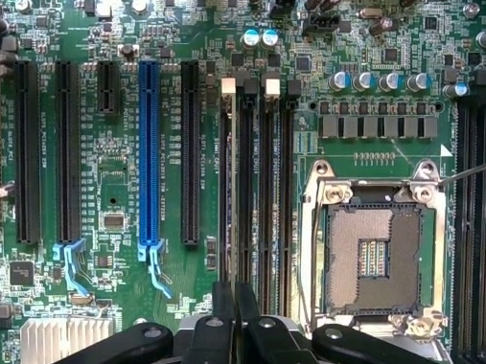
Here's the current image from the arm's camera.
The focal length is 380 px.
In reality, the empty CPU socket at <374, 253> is 5 cm wide.
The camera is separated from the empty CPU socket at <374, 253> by 20 cm.
